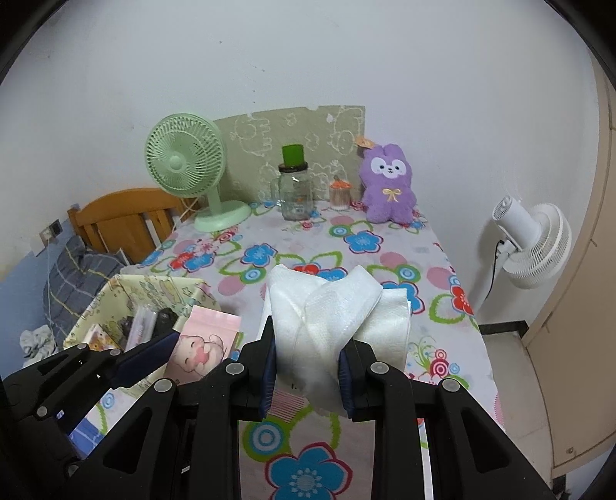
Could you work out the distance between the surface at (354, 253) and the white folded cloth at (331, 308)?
Looks like 374mm.
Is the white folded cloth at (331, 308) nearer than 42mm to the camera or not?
No
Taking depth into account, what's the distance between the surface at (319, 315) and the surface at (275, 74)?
roughly 669mm
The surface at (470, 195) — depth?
I'd say 605mm.
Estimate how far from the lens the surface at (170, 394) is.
It's 62mm away.
